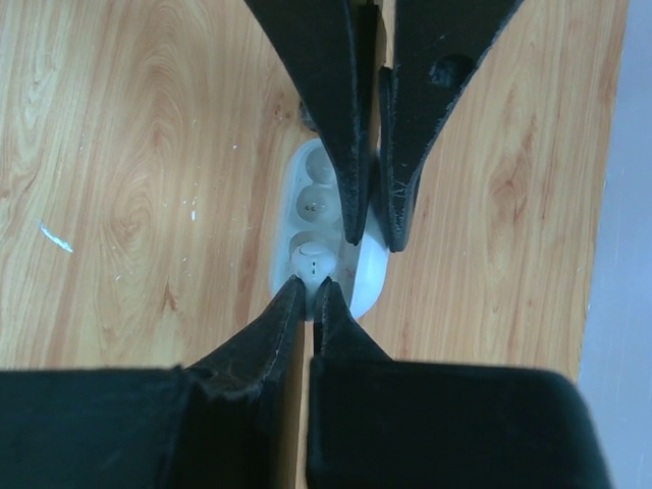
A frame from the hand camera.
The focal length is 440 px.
estimated depth of the spot at <550, 317> (cm): 53
the spot at <646, 225> camera depth (cm): 50
viewer distance to the spot at <115, 302> (cm): 35
d(the spot at <115, 302>, the spot at <550, 317>) (cm): 48
